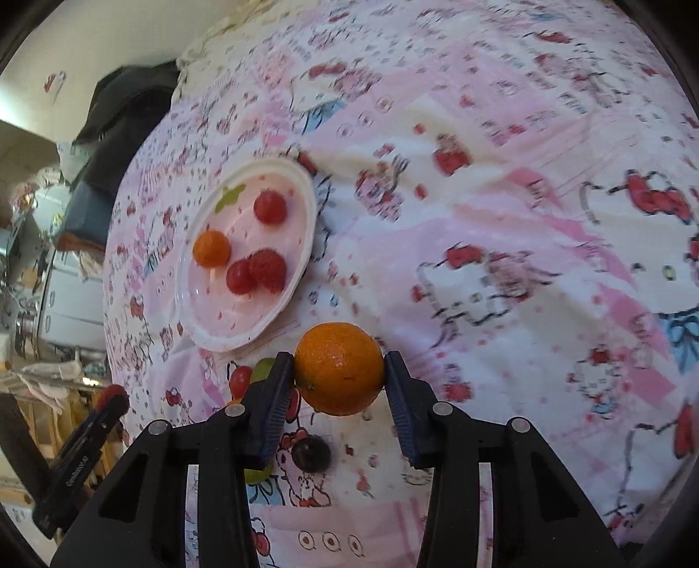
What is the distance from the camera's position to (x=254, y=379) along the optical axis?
0.188 m

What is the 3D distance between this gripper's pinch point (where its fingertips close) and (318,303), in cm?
7.5

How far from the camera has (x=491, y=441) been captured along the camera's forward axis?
6.2 cm

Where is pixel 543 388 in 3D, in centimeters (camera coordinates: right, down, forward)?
(10.6, 5.0, 10.3)

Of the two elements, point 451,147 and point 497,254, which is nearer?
point 497,254

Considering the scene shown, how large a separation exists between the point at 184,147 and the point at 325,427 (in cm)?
54.2

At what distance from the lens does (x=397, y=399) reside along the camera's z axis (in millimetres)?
90

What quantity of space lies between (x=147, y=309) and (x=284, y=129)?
12.05 inches

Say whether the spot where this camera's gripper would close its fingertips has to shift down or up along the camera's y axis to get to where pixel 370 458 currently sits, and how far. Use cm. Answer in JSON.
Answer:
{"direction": "down", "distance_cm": 6.7}

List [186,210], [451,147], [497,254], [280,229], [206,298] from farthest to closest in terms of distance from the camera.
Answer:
[186,210] → [206,298] → [280,229] → [451,147] → [497,254]

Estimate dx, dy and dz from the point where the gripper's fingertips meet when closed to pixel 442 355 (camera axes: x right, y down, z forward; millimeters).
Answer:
(55, -1, 6)

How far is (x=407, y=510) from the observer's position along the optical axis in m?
0.115

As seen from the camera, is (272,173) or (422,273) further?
(272,173)

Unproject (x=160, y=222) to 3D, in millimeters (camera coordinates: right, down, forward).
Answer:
(-301, -115, 372)

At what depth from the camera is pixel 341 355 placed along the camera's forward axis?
0.106 m

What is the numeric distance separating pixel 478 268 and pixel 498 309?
0.082 ft

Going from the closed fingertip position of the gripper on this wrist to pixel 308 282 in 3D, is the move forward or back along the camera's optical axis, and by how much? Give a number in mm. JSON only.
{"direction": "forward", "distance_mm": 77}

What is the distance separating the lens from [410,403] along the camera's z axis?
0.081 meters

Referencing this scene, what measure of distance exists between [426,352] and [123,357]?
1.556 ft

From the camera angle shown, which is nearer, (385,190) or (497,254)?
(497,254)

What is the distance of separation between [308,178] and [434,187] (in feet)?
0.334

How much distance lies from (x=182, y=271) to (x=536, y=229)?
340 millimetres

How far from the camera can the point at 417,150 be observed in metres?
0.173

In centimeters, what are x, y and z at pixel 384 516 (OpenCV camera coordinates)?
(2.8, 13.6, 11.8)

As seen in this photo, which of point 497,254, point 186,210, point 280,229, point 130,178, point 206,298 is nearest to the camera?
point 497,254

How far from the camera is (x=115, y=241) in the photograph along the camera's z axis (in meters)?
0.399

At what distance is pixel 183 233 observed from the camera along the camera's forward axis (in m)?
0.307
